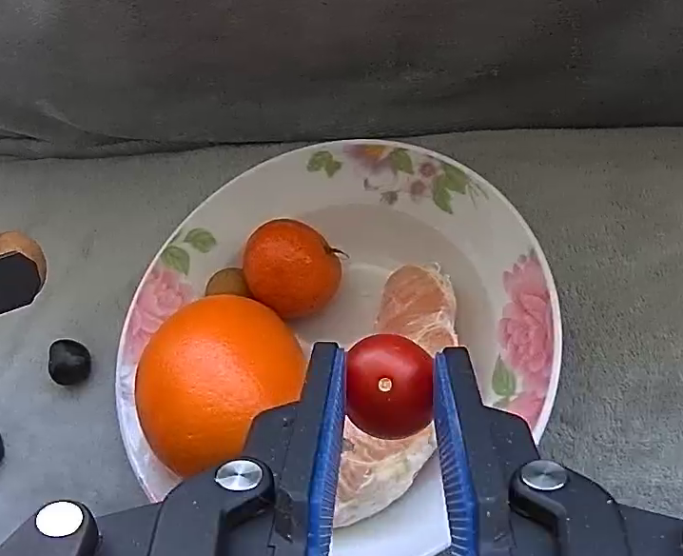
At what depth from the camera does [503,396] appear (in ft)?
0.636

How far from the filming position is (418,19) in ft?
0.718

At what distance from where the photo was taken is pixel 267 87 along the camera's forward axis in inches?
10.79

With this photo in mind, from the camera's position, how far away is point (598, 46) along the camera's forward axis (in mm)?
207

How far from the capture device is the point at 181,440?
181 mm

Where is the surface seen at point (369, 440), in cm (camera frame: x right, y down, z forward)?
(0.9, 5.2, 18.4)

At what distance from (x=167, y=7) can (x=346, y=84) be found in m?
0.093

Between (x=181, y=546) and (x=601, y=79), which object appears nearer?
(x=181, y=546)

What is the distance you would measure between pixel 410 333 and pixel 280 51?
0.454ft

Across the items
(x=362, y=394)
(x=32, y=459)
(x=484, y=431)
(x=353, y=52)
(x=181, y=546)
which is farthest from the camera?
(x=32, y=459)

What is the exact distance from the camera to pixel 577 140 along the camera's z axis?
25.1cm

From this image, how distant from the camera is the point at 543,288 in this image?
0.194 metres

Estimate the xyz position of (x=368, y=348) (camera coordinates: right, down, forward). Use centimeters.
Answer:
(0.6, 1.6, 13.2)

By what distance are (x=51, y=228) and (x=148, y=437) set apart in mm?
210

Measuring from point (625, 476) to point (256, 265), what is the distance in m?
0.161

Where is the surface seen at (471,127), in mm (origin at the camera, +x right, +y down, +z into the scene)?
(63, -73, 273)

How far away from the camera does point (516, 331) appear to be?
201 mm

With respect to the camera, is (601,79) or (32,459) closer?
(601,79)

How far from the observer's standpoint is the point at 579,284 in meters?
0.222

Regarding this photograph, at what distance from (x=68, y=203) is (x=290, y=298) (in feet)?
0.679

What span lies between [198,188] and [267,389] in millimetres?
163

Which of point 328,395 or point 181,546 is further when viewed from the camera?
point 328,395

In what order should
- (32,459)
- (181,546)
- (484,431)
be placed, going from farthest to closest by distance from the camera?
1. (32,459)
2. (484,431)
3. (181,546)
